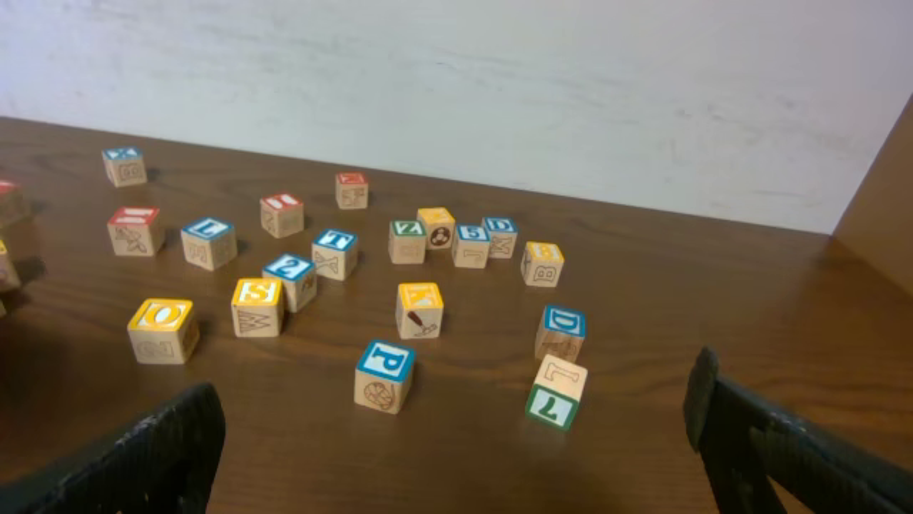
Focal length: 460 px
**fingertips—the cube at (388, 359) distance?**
19.9 centimetres.

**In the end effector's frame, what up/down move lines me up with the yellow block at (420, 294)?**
9.9 centimetres down.

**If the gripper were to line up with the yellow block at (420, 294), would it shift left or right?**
Left.

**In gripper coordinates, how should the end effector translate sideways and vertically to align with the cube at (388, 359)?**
4.0 centimetres left; 10.7 centimetres down.

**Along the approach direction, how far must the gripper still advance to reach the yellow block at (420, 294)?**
22.9 centimetres.

